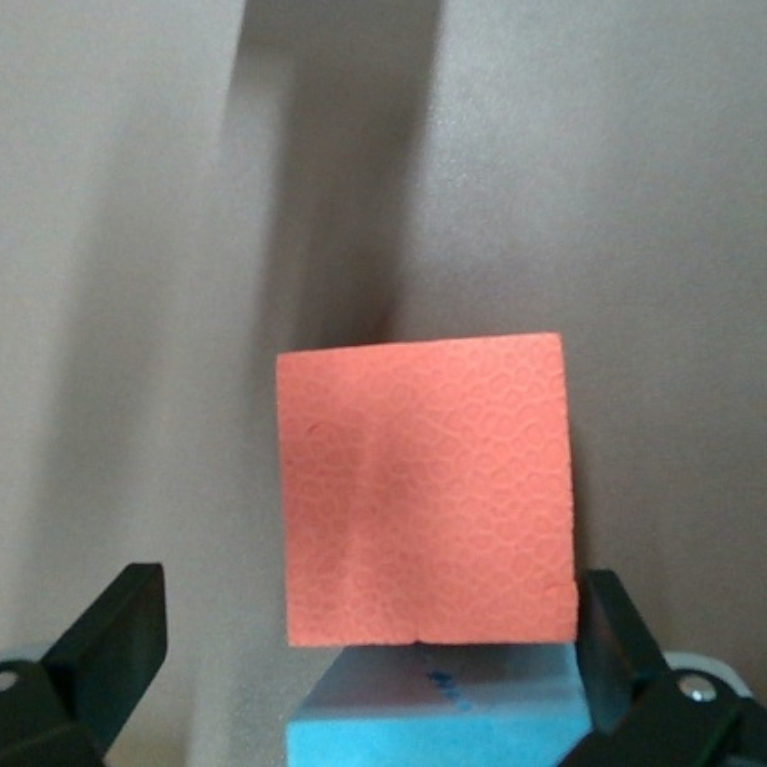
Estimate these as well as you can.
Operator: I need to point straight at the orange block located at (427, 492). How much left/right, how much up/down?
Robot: 1 centimeter to the right / 3 centimeters up
